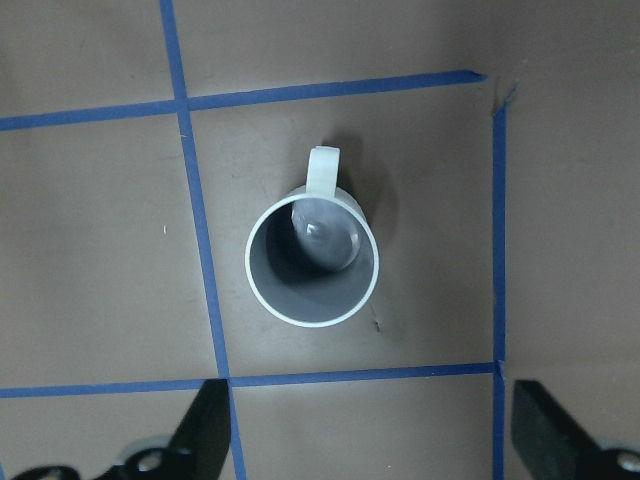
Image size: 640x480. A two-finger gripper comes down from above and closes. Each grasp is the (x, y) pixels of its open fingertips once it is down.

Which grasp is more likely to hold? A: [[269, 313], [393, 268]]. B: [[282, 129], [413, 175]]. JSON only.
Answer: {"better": "A", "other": "slips"}

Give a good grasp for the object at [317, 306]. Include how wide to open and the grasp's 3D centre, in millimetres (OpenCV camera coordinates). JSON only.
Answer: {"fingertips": [[248, 221], [388, 248]], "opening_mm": 90, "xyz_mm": [-2, -4, 293]}

